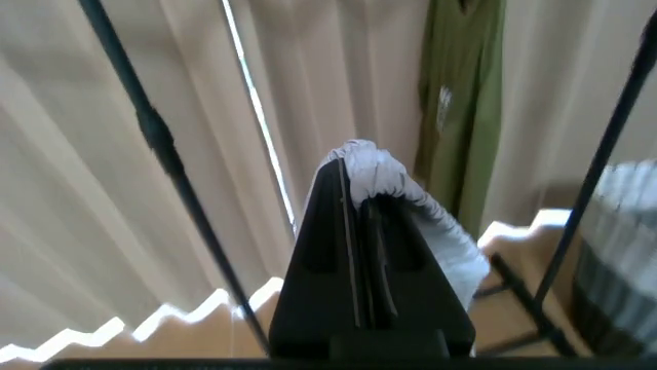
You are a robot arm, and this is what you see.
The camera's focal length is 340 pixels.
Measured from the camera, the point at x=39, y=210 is 70 cm away.
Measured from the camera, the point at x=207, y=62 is 58 cm away.
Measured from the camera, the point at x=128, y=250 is 81 cm away.
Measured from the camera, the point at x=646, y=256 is 54 cm away.
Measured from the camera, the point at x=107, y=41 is 35 cm away.
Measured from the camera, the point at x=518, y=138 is 81 cm away.
